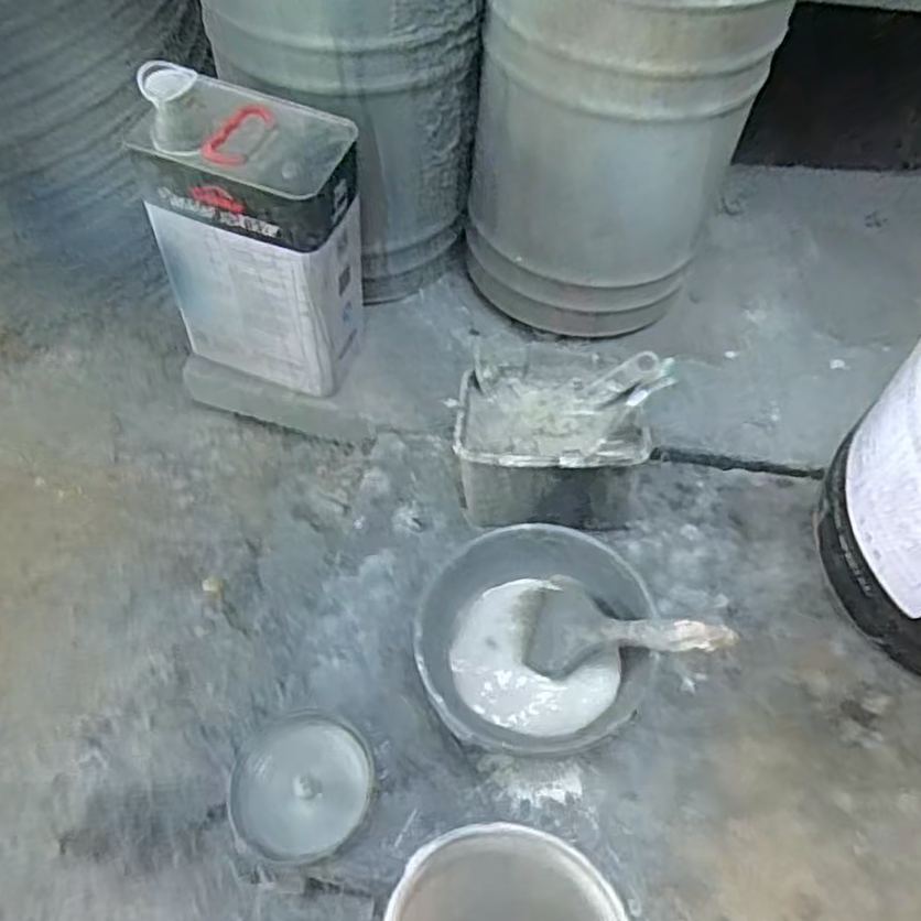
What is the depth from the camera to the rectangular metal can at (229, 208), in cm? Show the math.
Opposite edges: (147, 62), (332, 393)
Physical size across the view ≈ 35.0 cm
Size in the image = √((332 - 147)² + (393 - 62)²) = 379 px
Focal length ≈ 760 px
Distance from the camera = focal length · physical size / size in the image = 760 · 35.0 / 379 = 70.2 cm
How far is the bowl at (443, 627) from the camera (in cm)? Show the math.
Opposite edges: (413, 655), (655, 655)
Physical size across the view ≈ 18.6 cm
Size in the image = 655 - 413 = 242 px
Distance from the camera = focal length · physical size / size in the image = 760 · 18.6 / 242 = 58.4 cm
